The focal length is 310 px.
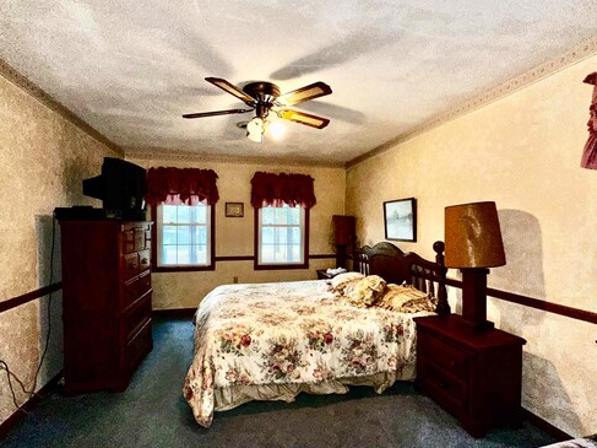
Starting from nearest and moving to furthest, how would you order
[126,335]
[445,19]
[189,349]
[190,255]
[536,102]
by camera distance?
[445,19]
[536,102]
[126,335]
[189,349]
[190,255]

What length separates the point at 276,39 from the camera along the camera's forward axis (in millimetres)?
1875

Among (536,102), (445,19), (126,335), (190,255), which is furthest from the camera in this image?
(190,255)

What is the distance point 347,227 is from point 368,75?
296 cm

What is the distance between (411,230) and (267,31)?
257 centimetres

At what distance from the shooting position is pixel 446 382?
2.26 m

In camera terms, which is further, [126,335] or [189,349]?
[189,349]

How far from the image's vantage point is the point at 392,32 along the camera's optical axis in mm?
1804

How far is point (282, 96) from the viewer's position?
2.26 metres

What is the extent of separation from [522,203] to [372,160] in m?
2.44

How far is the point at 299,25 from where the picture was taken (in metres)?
1.74

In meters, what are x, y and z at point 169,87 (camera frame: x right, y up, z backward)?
(-1.03, 1.08, -2.52)

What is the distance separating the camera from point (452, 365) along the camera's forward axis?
2187 millimetres

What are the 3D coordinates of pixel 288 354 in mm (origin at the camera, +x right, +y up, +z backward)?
(-79, -1020, -2385)

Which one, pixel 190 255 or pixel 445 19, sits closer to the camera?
pixel 445 19

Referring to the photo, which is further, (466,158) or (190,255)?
(190,255)

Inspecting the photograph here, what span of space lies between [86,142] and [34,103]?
3.17 ft

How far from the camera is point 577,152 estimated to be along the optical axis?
1.97 meters

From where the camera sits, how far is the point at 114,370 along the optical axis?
2.61 meters

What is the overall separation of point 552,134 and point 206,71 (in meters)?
2.41

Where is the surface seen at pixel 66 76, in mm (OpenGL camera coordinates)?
(-1717, 1083, -2336)

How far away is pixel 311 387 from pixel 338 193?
3.54 meters

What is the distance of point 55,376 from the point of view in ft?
8.84
